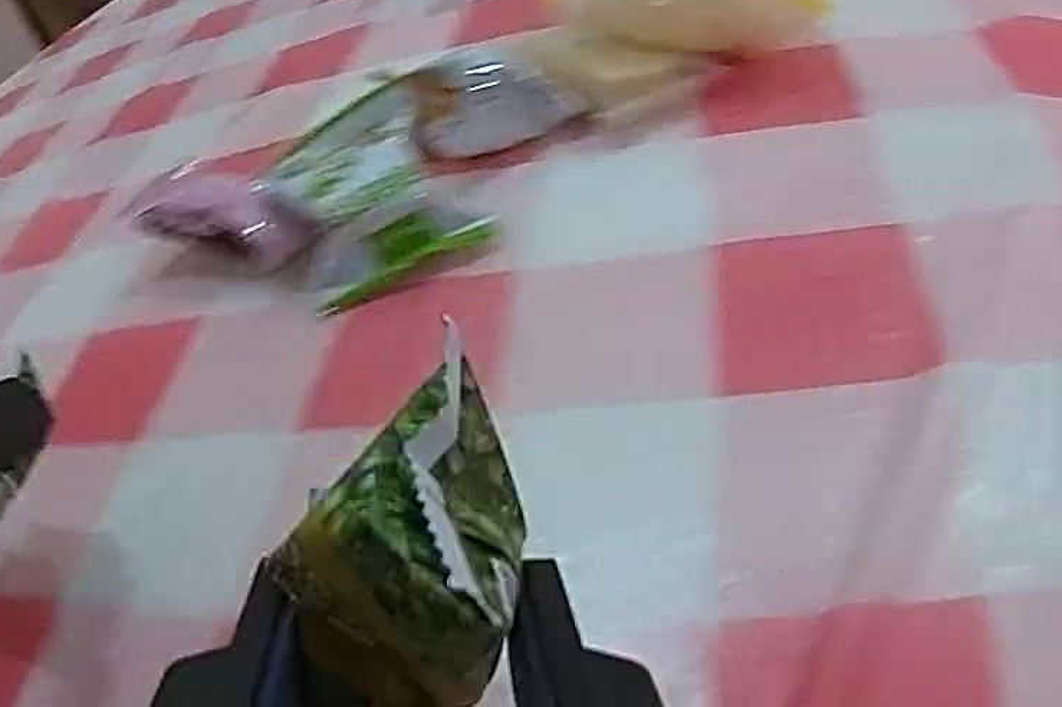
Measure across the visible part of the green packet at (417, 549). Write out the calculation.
True size ~ 3.2 cm
Endpoints: (269, 566), (523, 537)
Size in the image = sqrt((523 - 269)**2 + (566 - 537)**2) = 256 px
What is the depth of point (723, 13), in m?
0.267
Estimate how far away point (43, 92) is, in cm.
61.4
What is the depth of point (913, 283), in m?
0.194
